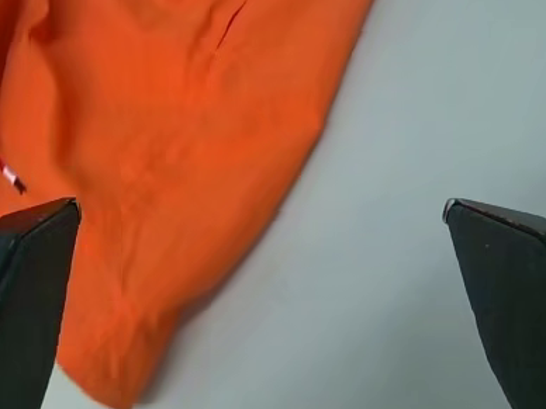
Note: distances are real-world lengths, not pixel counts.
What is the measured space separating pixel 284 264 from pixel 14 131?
14.7 cm

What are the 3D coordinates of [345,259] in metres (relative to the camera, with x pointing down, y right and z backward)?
(0.020, 0.026, -0.207)

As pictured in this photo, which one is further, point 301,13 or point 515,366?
point 301,13

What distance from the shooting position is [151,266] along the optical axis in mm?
206

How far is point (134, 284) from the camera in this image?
0.204 m

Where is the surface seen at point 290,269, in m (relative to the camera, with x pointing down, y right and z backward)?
(0.024, 0.006, -0.211)

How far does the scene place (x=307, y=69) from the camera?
22.8cm

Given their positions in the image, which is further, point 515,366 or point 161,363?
point 161,363

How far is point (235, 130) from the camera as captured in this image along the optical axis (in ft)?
0.752

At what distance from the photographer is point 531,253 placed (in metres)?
0.081

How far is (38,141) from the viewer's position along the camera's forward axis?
24.8 centimetres

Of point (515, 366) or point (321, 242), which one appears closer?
point (515, 366)

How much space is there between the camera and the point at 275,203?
215 mm

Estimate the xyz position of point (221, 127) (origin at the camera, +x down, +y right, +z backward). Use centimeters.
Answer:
(-3.3, -2.2, -23.2)

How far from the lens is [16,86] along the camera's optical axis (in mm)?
261

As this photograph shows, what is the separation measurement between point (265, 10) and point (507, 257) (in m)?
0.193

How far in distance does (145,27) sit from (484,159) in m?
0.164

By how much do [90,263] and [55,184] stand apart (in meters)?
0.045

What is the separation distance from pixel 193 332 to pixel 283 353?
0.117 feet

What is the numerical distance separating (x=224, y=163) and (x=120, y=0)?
0.118 meters

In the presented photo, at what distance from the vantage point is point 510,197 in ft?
0.659
